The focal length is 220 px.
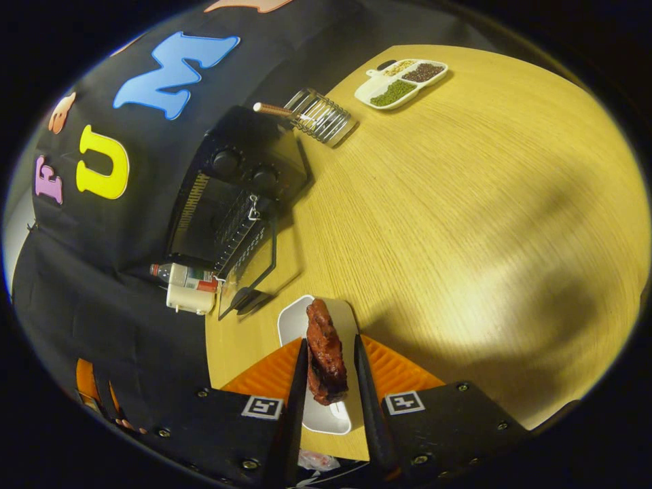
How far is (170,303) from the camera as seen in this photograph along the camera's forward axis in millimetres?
537

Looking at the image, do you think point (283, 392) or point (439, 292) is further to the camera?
point (439, 292)

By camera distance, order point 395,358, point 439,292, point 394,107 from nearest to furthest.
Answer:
point 395,358
point 439,292
point 394,107

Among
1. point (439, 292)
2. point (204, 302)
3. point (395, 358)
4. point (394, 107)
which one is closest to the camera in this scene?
point (395, 358)

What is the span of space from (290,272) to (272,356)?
7.99 inches

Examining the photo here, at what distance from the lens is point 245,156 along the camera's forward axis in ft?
0.868

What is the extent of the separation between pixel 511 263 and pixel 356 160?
0.230 metres

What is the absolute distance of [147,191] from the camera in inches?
22.49

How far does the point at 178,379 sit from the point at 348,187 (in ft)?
4.107

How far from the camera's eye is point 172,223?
12.97 inches

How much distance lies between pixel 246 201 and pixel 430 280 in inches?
16.61

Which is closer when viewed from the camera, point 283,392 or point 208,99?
point 283,392

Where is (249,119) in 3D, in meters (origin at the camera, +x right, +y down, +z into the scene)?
(-0.146, -0.274, 0.334)

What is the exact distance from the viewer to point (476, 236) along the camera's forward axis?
0.128 metres

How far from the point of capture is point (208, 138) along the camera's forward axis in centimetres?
22.3

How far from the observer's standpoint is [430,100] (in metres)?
0.188

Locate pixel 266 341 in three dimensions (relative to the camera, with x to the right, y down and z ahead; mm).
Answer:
(-94, 175, 304)

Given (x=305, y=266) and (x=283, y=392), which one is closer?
(x=283, y=392)

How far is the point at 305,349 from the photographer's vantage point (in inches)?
4.82

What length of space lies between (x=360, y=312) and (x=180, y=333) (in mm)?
1233

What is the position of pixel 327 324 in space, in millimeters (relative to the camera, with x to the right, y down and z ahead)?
(1, 54, 122)

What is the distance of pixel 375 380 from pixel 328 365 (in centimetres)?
3.3

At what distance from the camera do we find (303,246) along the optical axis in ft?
0.997
